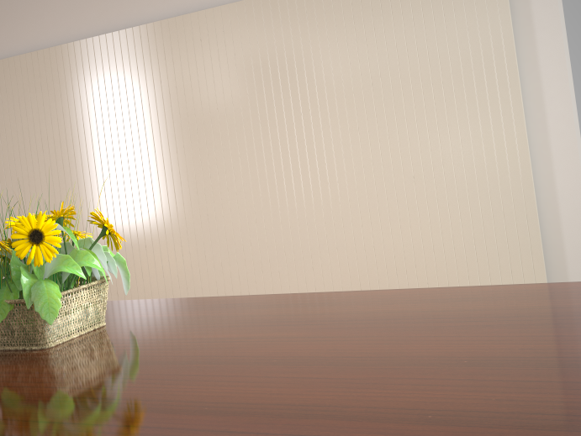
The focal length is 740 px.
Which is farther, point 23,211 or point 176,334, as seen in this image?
point 23,211

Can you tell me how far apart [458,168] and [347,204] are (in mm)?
605

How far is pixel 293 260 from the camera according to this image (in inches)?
162

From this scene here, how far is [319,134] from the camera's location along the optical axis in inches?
156

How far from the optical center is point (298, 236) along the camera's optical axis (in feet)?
13.4

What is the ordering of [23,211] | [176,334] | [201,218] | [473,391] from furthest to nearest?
[23,211], [201,218], [176,334], [473,391]

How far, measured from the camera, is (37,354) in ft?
3.80

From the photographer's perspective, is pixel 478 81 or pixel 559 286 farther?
pixel 478 81

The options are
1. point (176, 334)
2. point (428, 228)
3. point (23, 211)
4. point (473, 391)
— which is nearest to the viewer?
point (473, 391)

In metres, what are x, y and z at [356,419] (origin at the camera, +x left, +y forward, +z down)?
(-0.06, 0.72, 0.19)

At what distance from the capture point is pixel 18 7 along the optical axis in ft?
15.7

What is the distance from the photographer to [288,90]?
158 inches

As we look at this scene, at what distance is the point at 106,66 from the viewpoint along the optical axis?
176 inches

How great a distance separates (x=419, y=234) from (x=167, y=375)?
9.77 ft

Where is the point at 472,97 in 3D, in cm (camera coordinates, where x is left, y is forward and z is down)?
(-88, 363, -59)

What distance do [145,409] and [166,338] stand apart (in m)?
0.35

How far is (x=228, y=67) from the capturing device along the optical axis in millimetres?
4133

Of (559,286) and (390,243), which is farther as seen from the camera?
(390,243)

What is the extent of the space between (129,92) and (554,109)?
239 cm

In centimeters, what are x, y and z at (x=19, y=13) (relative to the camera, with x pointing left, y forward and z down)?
(181, 478, -136)

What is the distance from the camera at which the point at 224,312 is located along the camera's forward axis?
52.3 inches

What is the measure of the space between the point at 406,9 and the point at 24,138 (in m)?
2.63

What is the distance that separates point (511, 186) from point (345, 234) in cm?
88
